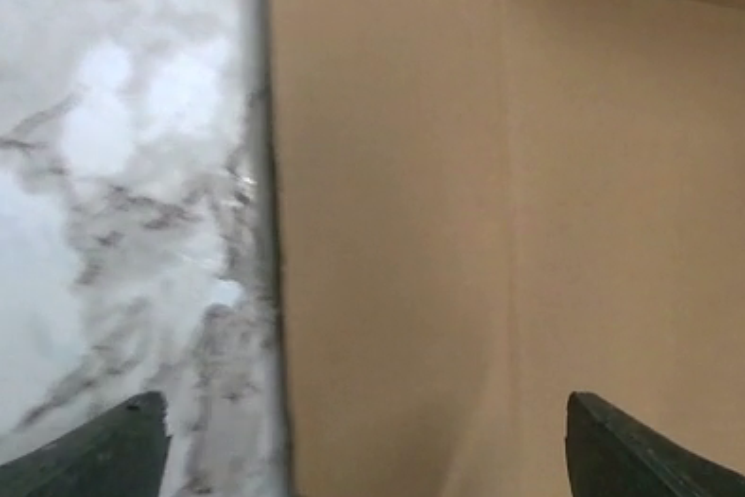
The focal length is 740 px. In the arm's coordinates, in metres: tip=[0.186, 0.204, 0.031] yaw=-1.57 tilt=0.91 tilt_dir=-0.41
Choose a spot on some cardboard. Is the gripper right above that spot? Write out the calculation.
Cardboard: at (660, 159)
Going straight down, the gripper lands at: (329, 399)
Offset right in the picture ≈ 0.099 m
Offset up in the picture ≈ 0.058 m
Picture right, in the arm's axes = (cos(yaw), sin(yaw)) = (cos(-1.57), sin(-1.57)) = (0.001, -1.000)
Picture up, in the arm's axes = (-sin(yaw), cos(yaw)) = (1.000, 0.001)
Move = offset right × picture right + offset up × picture up = 0.099 × (0.001, -1.000) + 0.058 × (1.000, 0.001) = (0.058, -0.099) m
Target = tip + move = (0.186, 0.204) + (0.058, -0.099) = (0.244, 0.105) m
Distance to move = √(0.058² + (-0.099)²) = 0.115 m
Lined up (within 0.02 m)? 0.115 ≥ 0.02, so no
